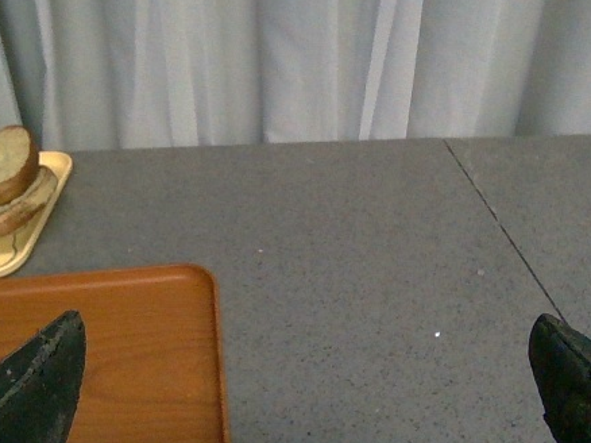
Guess how far pixel (x=302, y=226) is from the lens. Report lengths in mm. Leave out the unit.
542
Q: distance between pixel (x=524, y=334) and pixel (x=200, y=374)? Report lengths in mm. Leave out the unit.
252
Can you tell me which is farther away, pixel (x=548, y=97) or pixel (x=135, y=273)?
pixel (x=548, y=97)
Depth estimate for pixel (x=200, y=374), please. Report lengths in mm. Leave out the unit.
386
